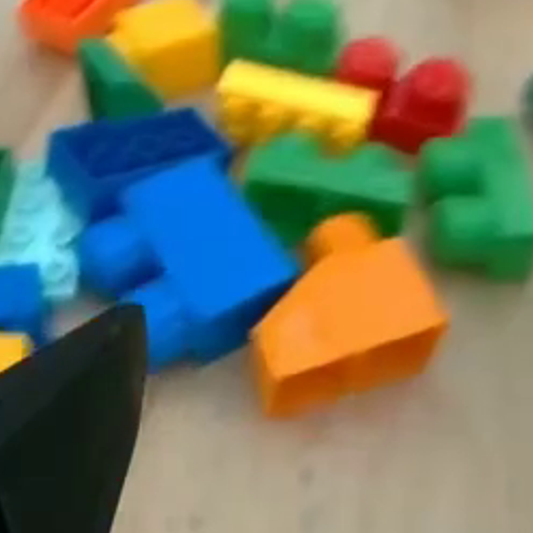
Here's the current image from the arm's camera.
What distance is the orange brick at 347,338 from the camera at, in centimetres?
approximately 21.8 centimetres
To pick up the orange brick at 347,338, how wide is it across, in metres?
approximately 0.063 metres
